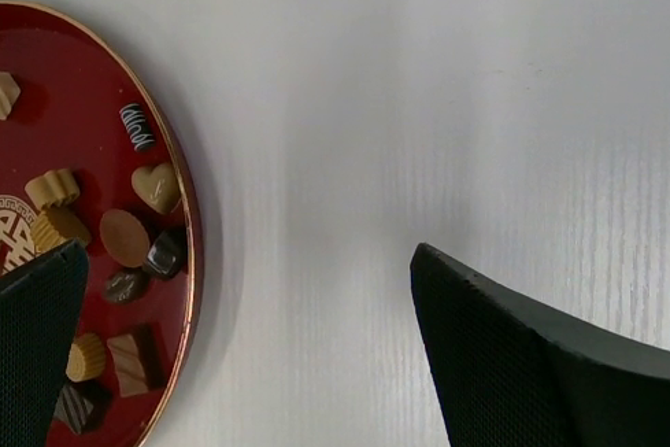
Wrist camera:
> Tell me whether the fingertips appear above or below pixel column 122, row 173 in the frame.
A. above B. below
B
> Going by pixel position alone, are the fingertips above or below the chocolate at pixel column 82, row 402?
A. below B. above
B
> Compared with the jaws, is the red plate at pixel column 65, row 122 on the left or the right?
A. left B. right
A
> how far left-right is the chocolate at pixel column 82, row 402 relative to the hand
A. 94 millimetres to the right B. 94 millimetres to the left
B
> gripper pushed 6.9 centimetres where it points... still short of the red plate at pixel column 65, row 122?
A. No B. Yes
B
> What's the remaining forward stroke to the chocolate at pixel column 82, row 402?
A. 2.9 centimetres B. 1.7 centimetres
B
